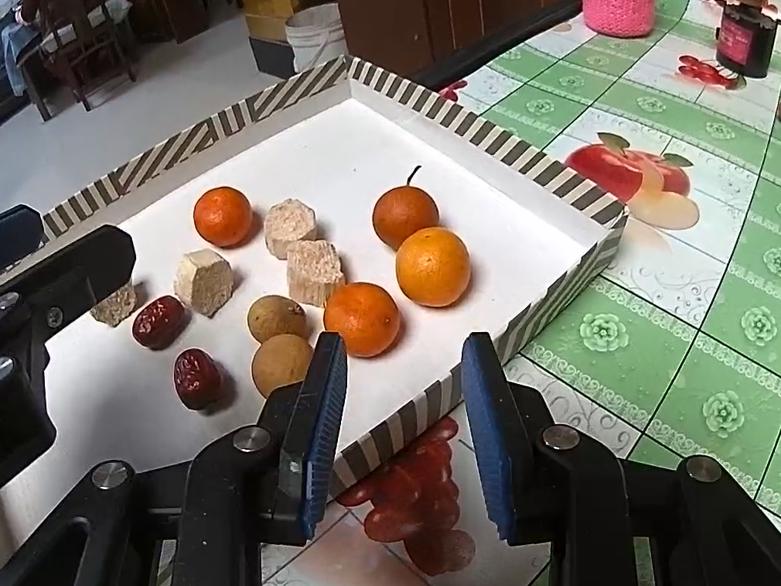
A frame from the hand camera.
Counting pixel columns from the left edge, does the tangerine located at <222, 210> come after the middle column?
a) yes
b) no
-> b
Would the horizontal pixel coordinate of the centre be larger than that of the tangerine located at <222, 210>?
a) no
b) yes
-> b
